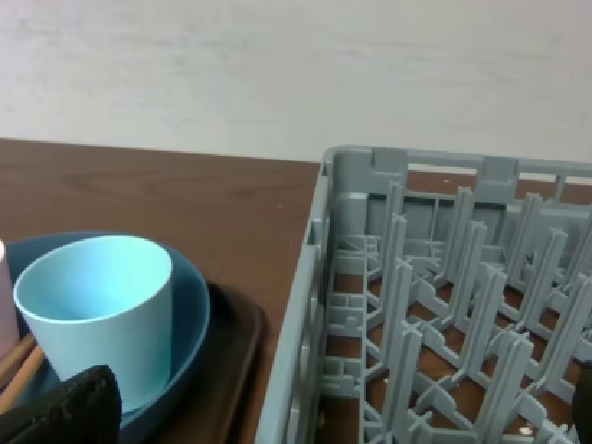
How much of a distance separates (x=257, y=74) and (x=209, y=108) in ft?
0.256

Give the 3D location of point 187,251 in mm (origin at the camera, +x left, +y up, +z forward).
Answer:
(97, -27, 436)

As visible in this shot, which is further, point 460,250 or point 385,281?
point 460,250

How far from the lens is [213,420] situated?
0.273 meters

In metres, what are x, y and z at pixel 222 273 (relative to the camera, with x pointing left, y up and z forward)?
(0.062, -0.044, 0.409)

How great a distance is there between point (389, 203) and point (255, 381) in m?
0.189

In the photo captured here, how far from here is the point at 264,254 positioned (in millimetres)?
435

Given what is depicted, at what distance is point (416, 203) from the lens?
1.339 ft

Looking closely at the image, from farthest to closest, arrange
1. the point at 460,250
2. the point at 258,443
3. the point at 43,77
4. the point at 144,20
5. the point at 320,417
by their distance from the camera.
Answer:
the point at 43,77 > the point at 144,20 > the point at 460,250 > the point at 320,417 > the point at 258,443

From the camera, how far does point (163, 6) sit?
0.556 m

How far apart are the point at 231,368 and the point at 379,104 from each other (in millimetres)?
386

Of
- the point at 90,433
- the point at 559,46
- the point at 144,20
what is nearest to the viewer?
the point at 90,433

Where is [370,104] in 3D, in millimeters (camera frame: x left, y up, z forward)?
(-94, 145, 575)

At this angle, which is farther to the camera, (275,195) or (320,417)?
(275,195)

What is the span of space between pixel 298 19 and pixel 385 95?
0.438 ft

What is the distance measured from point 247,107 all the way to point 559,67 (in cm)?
37.7

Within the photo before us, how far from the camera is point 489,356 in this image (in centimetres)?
30.4

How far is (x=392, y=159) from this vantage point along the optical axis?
1.294ft

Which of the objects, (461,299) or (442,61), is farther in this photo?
(442,61)

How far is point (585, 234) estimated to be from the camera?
1.211 ft

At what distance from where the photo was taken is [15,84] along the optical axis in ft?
2.075

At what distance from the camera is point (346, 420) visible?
0.269m

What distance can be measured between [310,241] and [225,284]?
150 mm
